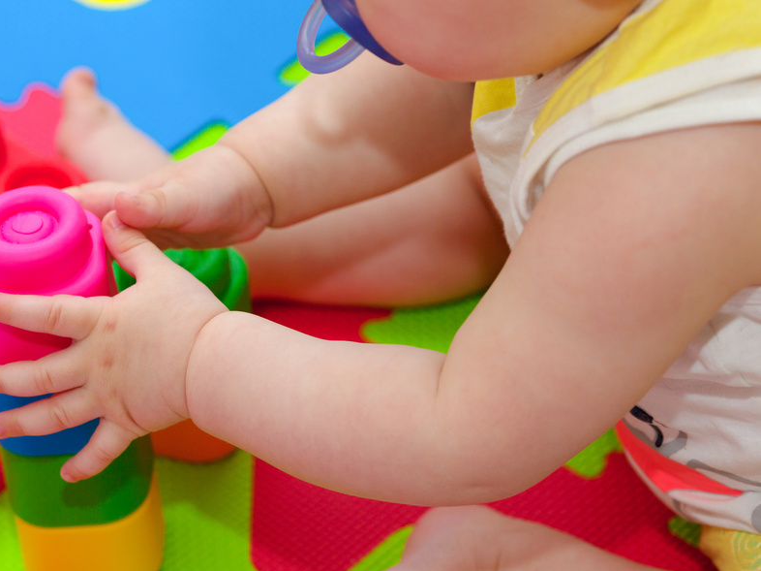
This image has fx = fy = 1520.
the stacking toy tower at x=43, y=503 camera distance ... 56.4 centimeters.
depth to the pink block at x=29, y=264 ... 50.4 centimeters.
measured depth of the green block at x=81, y=495 ... 56.0 centimeters.
range the stacking toy tower at x=43, y=503 to the green block at x=81, y=495 ... 1.5 centimeters.
